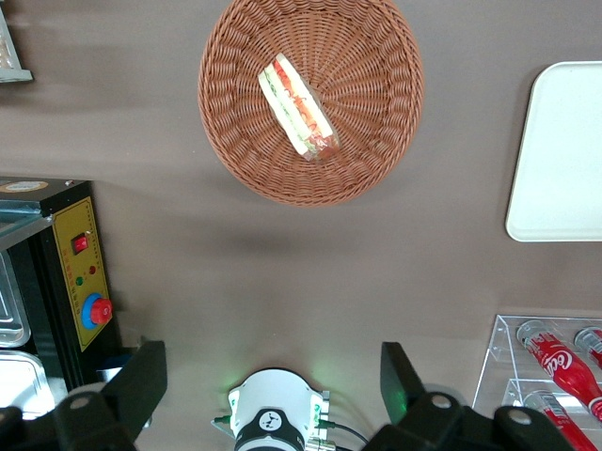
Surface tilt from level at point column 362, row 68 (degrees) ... 6
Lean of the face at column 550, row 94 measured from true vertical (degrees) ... 88
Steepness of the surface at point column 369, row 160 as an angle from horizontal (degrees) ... 57
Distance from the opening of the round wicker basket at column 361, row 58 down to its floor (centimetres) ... 4.4
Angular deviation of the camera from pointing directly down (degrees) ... 21
